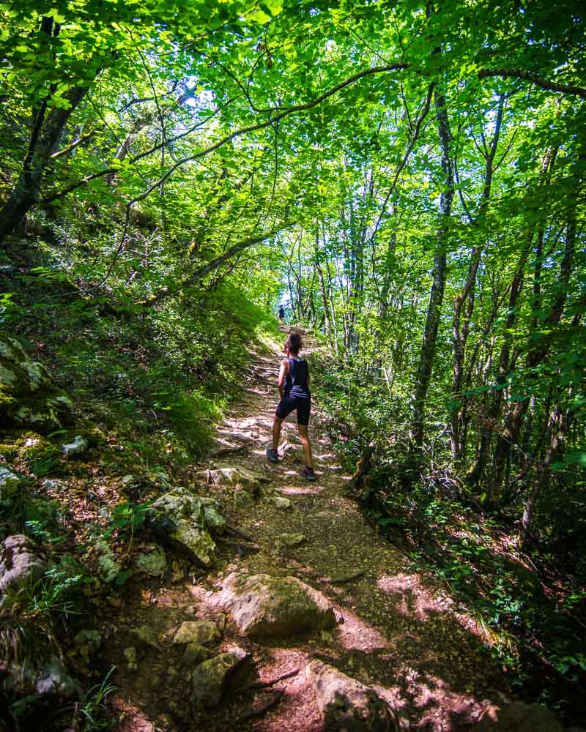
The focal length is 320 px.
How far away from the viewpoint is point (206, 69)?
3.95m

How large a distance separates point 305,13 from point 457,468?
7257 millimetres

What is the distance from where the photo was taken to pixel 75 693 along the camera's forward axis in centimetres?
172

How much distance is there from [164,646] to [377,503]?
141 inches

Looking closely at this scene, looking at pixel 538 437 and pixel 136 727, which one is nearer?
pixel 136 727

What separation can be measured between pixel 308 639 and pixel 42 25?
272 inches

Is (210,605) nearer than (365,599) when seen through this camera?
Yes

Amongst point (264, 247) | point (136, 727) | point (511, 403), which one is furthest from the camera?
point (264, 247)

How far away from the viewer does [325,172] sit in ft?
23.6

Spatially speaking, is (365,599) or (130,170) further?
(130,170)

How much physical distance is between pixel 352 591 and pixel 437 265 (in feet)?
17.3

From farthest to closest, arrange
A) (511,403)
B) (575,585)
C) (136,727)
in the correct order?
(511,403) > (575,585) > (136,727)

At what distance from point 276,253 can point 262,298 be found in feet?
35.1

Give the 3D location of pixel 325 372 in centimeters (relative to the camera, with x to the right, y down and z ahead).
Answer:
(116, 25, 1125)

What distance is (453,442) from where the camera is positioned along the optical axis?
6.13 metres

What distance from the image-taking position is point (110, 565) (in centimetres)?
254

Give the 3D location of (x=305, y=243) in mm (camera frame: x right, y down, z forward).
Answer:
(796, -8084, 20906)

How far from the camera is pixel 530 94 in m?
5.39

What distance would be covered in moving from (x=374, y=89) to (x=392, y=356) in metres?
4.77

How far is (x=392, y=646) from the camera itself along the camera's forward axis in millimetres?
2943

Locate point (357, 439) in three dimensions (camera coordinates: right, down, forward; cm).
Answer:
(144, 164, 707)

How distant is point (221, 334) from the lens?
971cm

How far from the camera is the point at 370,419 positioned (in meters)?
6.66
